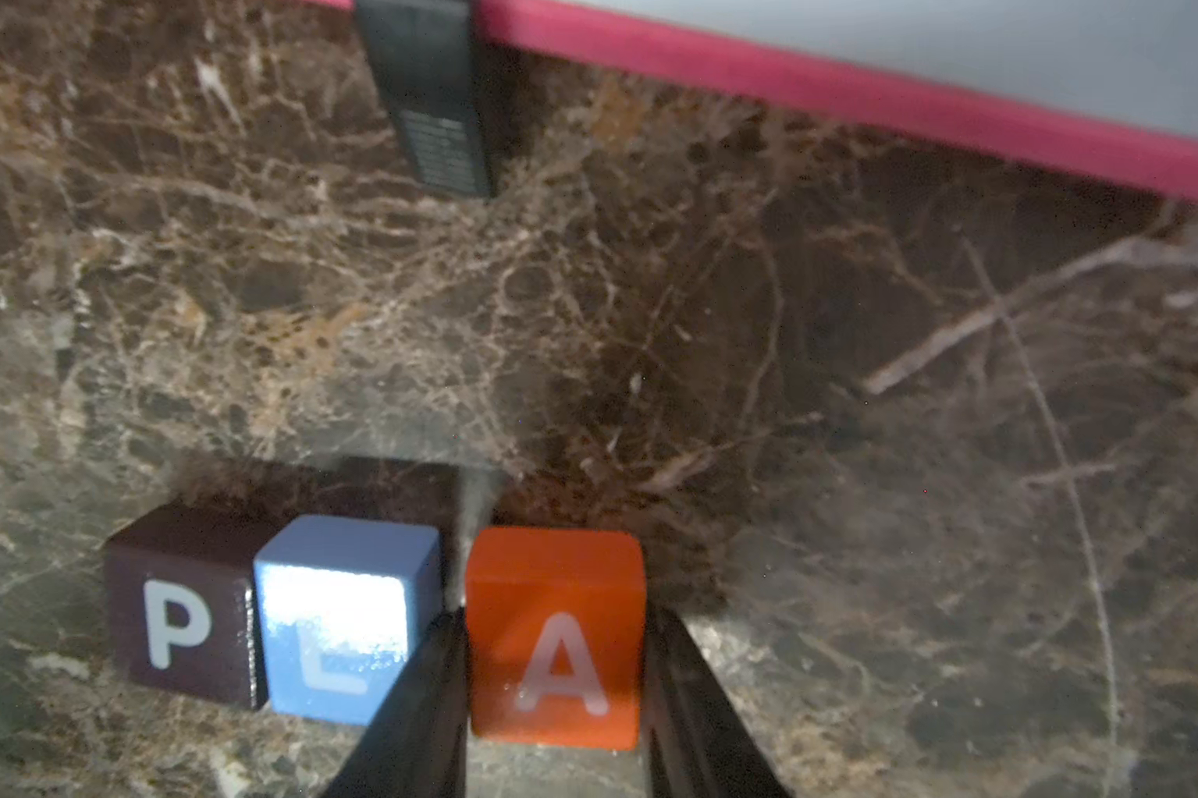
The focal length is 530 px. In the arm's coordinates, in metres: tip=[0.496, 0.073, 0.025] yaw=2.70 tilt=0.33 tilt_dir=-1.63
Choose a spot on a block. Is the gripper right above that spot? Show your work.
Block: pixel (555, 631)
Where the gripper would land: (550, 641)
Error right in the picture ≈ 0.002 m
Error up in the picture ≈ 0.009 m
Picture right, in the arm's axes = (cos(yaw), sin(yaw)) = (cos(2.70), sin(2.70)) = (-0.904, 0.427)
Picture up, in the arm's axes = (-sin(yaw), cos(yaw)) = (-0.427, -0.904)
Move = error right · picture right + error up · picture up = 0.002 · (-0.904, 0.427) + 0.009 · (-0.427, -0.904) = (-0.006, -0.007) m
Goal = tip + move = (0.496, 0.073) + (-0.006, -0.007) = (0.490, 0.066) m
Length of the move = √((-0.006)² + (-0.007)²) = 0.009 m
Lined up (within 0.02 m)? 0.009 < 0.02, so yes
